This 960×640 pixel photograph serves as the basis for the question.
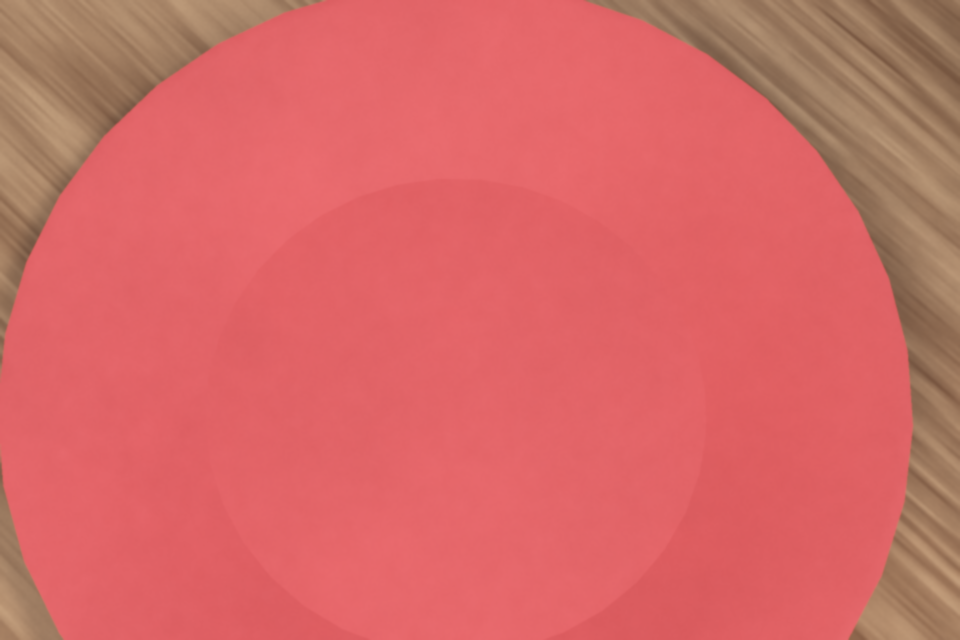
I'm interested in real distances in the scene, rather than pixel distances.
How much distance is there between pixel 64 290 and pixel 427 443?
0.092m

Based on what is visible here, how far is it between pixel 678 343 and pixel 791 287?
30mm

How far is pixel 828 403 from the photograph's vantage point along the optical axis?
0.445 metres

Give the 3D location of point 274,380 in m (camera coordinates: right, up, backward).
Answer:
(-0.049, -0.014, -0.456)

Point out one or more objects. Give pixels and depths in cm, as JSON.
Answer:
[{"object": "plate", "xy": [455, 347], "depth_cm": 46.0}]

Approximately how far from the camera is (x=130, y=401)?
0.447 metres

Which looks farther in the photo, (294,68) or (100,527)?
(294,68)

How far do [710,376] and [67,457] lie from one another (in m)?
0.151

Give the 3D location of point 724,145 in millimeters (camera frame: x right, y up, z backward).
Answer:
(59, 42, -466)

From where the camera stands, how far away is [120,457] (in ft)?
1.445

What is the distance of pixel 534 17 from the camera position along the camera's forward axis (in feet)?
1.553

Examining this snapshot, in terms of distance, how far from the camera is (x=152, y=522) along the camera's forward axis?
1.433 feet

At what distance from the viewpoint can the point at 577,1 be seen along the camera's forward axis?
473 millimetres

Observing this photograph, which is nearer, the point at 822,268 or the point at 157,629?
the point at 157,629

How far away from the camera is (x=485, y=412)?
17.91 inches

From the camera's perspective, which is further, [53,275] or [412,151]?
[412,151]

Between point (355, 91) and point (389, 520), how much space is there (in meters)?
0.107

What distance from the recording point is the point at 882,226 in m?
0.479
